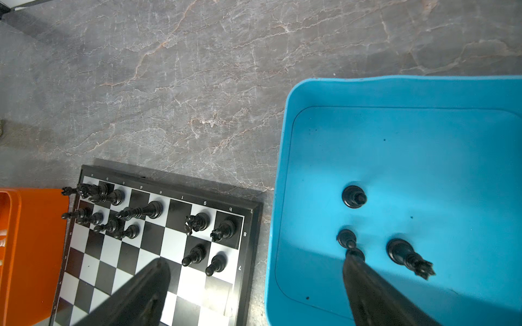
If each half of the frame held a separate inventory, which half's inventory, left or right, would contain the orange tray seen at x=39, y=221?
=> Left.
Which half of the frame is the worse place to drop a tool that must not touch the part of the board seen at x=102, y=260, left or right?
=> Left.
